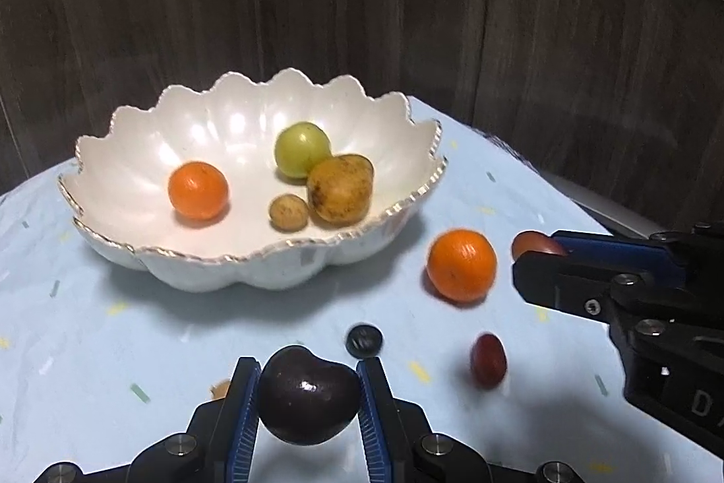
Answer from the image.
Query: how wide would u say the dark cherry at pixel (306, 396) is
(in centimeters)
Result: The dark cherry at pixel (306, 396): about 2.8 cm.
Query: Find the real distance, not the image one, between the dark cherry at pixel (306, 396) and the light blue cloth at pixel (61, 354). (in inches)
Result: 7.5 in
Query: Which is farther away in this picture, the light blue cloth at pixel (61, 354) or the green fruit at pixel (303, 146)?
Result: It's the green fruit.
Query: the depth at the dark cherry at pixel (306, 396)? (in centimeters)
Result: Roughly 10.3 cm.
